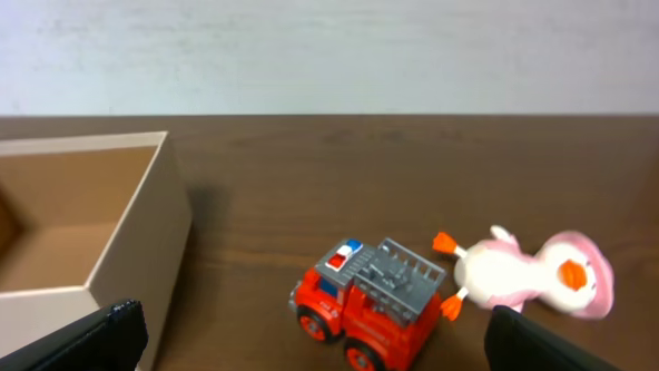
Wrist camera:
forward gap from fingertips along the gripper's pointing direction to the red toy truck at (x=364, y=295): 104mm
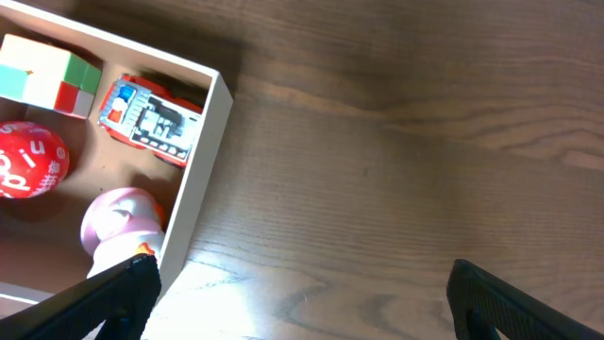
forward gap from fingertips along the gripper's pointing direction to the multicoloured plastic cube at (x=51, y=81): 178mm
